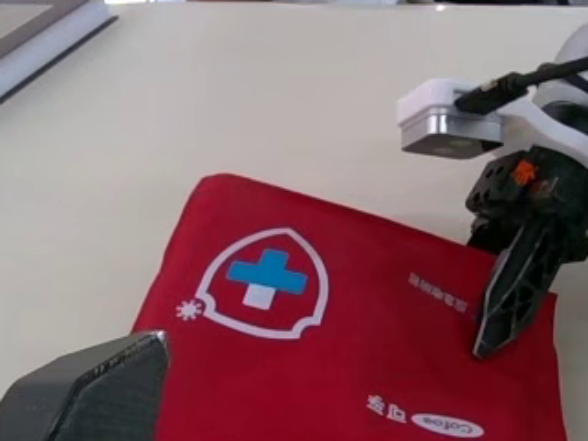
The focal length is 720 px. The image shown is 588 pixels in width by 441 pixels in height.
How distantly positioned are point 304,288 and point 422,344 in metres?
0.055

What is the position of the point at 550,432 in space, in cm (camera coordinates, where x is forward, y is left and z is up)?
(28.8, -10.7, -8.9)

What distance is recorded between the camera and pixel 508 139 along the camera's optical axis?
339mm

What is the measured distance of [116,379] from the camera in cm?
8.3

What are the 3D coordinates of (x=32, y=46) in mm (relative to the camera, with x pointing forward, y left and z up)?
(707, 243, 160)

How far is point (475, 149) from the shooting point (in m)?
0.334

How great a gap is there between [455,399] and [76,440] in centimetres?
23.4

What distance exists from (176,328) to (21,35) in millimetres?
521

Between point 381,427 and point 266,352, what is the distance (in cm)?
5.3

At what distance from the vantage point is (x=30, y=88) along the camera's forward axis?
68.8cm

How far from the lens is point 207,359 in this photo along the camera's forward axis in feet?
0.904

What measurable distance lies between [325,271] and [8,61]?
489mm

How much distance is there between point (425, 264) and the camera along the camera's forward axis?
1.083 ft

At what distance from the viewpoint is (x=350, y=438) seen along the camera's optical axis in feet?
0.838

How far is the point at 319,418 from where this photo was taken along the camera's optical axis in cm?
26.1

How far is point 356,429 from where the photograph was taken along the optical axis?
0.259 metres

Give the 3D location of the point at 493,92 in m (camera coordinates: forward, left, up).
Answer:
(0.310, -0.086, 0.054)

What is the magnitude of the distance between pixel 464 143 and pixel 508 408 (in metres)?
0.120
